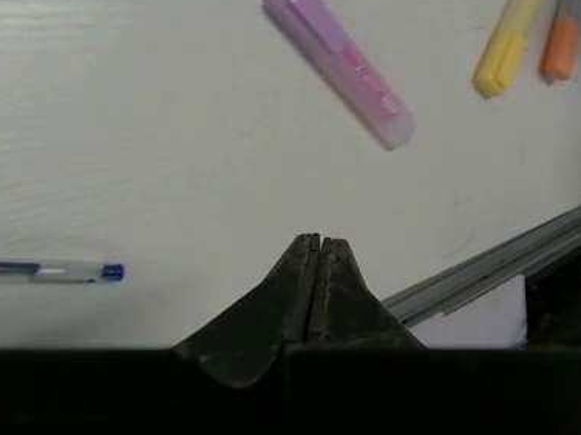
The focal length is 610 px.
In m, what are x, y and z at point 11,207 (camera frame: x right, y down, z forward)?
(-0.109, -0.004, 0.248)

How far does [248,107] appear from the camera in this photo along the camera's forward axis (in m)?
0.302

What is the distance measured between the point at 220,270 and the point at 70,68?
0.379ft

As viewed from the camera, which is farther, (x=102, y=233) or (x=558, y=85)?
(x=558, y=85)

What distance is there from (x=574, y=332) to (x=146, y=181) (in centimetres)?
38.8

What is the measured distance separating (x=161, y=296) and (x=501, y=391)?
267 millimetres

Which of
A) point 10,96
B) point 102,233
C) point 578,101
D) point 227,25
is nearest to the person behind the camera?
point 10,96

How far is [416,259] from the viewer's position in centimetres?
38.4

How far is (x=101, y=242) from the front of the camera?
27.0cm

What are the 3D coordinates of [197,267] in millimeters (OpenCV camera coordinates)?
(-44, 24, 297)

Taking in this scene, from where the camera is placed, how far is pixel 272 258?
322 millimetres

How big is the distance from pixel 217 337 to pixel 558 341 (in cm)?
46.2

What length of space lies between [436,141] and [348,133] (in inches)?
2.91

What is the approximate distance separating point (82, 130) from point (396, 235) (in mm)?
194

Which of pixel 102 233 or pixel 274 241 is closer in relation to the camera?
pixel 102 233

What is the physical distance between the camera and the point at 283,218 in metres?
0.322

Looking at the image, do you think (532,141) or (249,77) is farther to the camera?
(532,141)

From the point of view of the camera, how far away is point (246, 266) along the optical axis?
1.026ft

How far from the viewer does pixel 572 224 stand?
487mm

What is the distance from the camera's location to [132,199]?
27.5 centimetres

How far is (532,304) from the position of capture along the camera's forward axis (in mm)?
453

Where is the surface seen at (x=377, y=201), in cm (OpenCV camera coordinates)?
(5.2, -1.0, 35.9)

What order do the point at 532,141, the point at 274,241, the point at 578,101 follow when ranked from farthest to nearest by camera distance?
1. the point at 578,101
2. the point at 532,141
3. the point at 274,241
